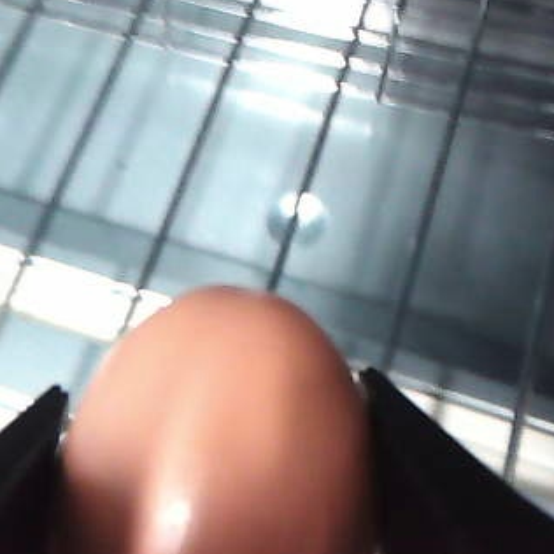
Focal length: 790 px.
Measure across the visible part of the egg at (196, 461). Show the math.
Actual size: about 3.6 cm
Endpoints: (62, 461), (367, 461)
Size in the image = 367 - 62 = 305 px
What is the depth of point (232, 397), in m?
0.090
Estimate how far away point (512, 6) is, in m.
0.232
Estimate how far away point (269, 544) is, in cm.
8.2
